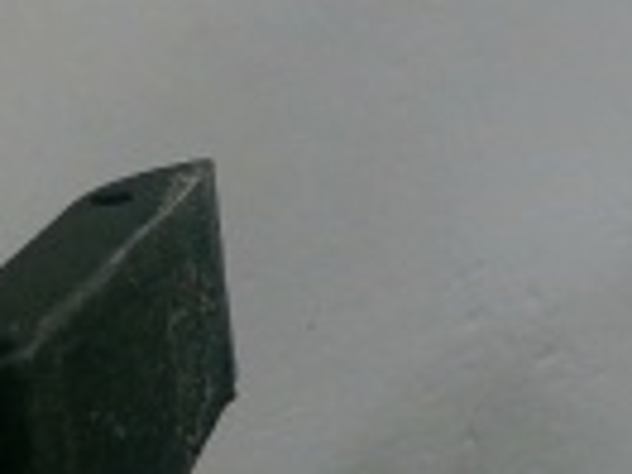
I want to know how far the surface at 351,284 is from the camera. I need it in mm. 159 mm or so.
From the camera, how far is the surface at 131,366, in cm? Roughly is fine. 9 cm from the camera.
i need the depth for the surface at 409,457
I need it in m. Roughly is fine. About 0.15 m from the camera.
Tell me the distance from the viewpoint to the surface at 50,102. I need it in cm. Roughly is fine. Approximately 18 cm.
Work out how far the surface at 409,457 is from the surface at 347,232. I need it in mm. Estimated: 36 mm.
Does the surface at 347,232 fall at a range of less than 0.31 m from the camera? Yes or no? Yes.
